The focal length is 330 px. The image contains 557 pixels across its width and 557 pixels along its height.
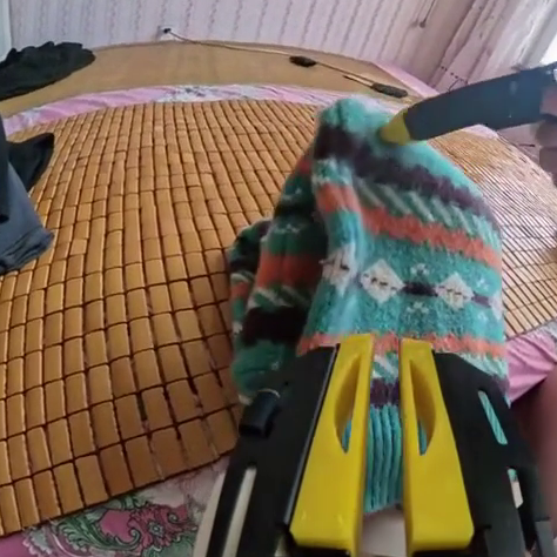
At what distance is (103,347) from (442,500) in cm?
44.4

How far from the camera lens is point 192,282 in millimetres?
498

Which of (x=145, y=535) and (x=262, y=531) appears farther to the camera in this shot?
(x=145, y=535)

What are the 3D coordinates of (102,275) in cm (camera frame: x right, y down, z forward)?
(-27.0, -1.3, 49.1)

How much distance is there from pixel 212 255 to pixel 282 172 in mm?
329

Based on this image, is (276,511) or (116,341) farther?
(116,341)

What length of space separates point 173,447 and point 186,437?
0.70 inches

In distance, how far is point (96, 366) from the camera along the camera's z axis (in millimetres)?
392

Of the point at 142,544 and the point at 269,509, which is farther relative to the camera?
the point at 142,544

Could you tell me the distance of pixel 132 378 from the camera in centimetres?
38.3

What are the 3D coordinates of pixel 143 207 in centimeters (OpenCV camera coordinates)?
(-25.5, -13.4, 61.5)

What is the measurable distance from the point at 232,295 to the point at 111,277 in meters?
0.195

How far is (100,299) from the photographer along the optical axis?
46.1 centimetres

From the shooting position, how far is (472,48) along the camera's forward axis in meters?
2.116

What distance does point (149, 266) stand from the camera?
1.672ft

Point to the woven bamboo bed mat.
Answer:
(118,230)

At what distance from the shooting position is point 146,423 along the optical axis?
0.348 m

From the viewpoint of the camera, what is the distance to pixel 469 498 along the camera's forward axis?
0.169 ft
